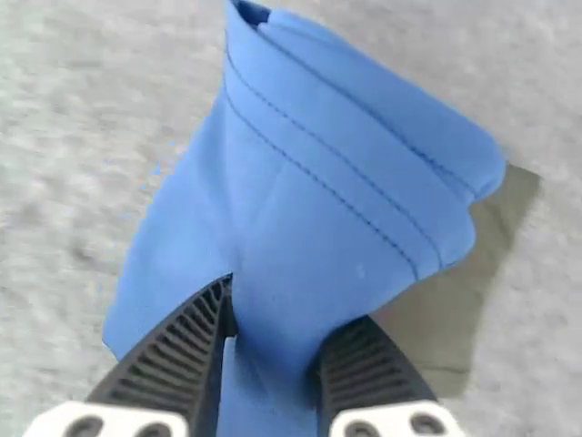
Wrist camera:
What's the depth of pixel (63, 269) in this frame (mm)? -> Approx. 270mm
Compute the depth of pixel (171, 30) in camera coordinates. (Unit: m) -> Approx. 0.275m
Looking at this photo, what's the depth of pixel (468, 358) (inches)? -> Approx. 10.6in
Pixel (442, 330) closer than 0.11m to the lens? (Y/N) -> N
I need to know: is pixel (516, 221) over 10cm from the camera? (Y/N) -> Y
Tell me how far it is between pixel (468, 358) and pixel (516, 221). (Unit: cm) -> Approx. 9.4cm
